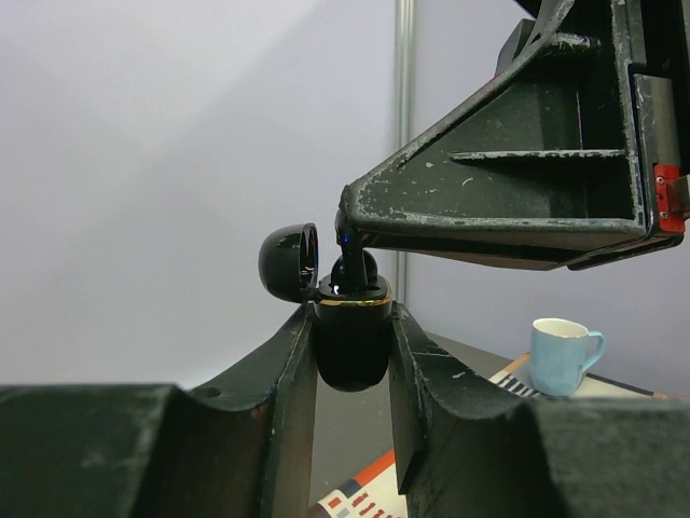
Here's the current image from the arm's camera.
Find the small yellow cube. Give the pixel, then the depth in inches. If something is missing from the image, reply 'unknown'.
unknown
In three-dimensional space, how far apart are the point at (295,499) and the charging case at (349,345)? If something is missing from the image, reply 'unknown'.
about 1.6in
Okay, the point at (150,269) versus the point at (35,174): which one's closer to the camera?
the point at (35,174)
